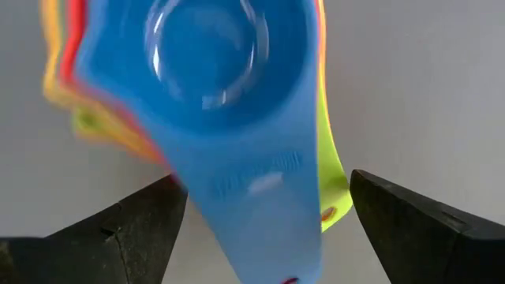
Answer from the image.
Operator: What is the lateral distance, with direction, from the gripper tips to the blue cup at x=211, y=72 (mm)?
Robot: 24 left
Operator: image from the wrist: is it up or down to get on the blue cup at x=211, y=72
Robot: up
